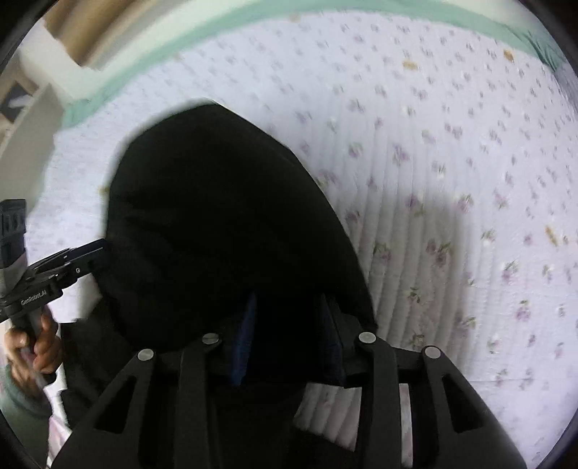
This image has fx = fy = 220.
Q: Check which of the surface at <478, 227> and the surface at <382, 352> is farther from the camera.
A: The surface at <478, 227>
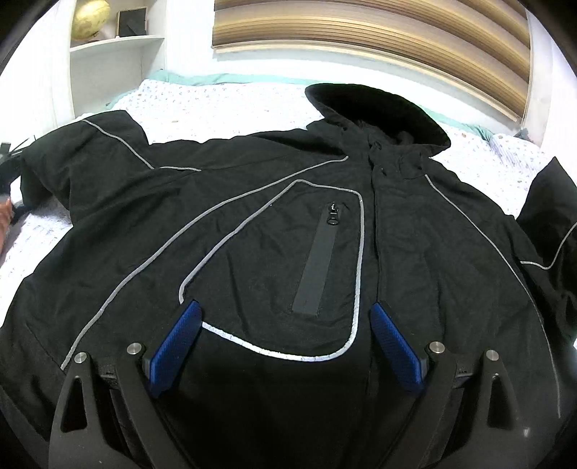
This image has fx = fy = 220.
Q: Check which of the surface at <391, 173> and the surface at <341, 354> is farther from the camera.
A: The surface at <391, 173>
